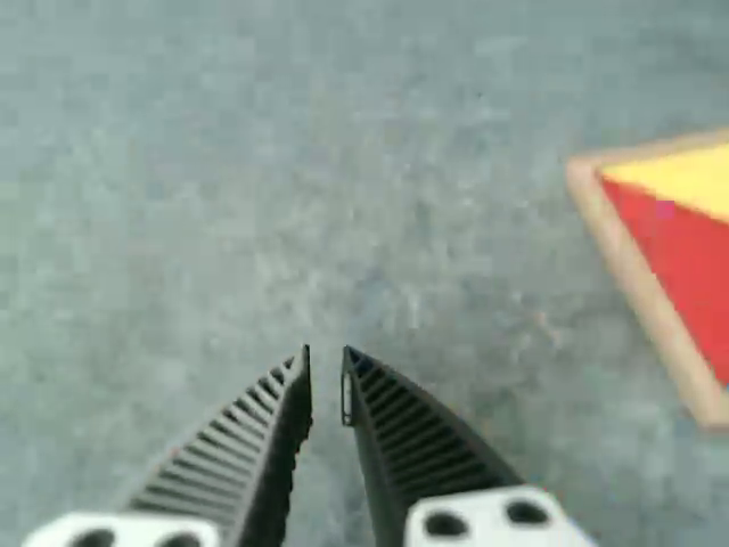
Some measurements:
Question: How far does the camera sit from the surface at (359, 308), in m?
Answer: About 0.188 meters from the camera.

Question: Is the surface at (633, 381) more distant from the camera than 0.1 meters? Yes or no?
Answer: yes

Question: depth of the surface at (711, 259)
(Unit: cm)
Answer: The surface at (711, 259) sits about 18.5 centimeters away.

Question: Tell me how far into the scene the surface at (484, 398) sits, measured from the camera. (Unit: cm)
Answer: Its depth is about 17.4 centimeters.

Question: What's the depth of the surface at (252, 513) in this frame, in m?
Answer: Close to 0.076 meters.

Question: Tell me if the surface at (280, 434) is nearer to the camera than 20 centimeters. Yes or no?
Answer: yes

